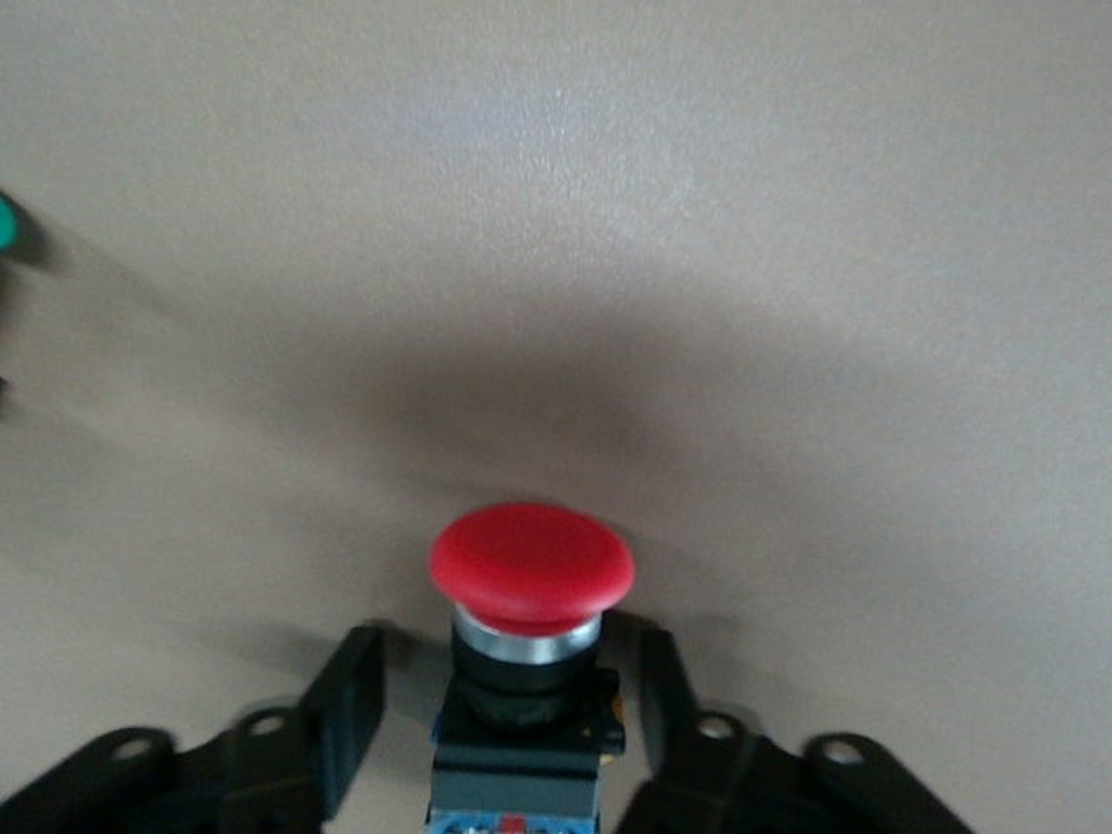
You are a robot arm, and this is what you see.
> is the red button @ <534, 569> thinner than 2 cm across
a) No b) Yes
a) No
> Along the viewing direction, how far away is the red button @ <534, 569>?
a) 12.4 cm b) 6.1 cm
a) 12.4 cm
